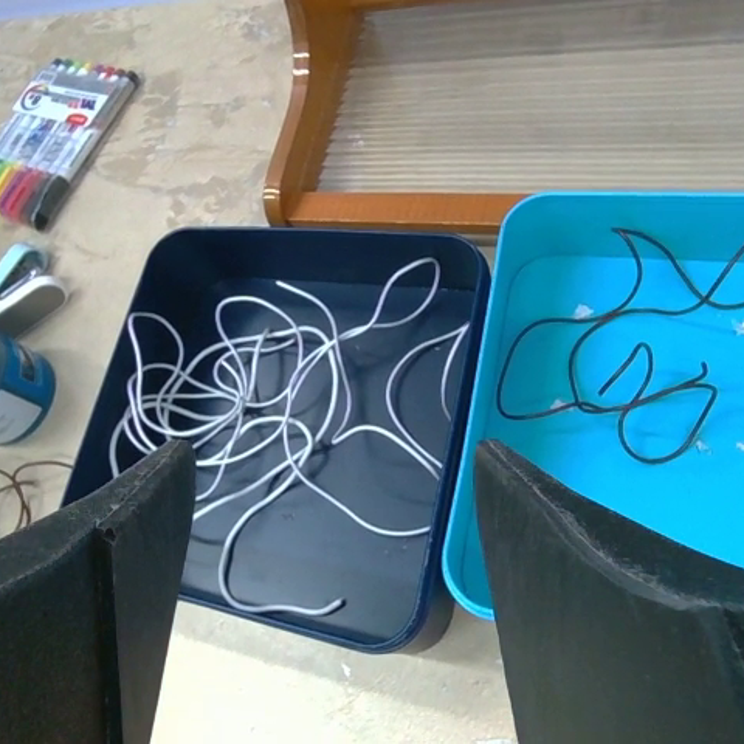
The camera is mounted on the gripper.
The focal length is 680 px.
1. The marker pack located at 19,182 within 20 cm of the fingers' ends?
no
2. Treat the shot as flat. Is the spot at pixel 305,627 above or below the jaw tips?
below
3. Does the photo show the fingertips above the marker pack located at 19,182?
no
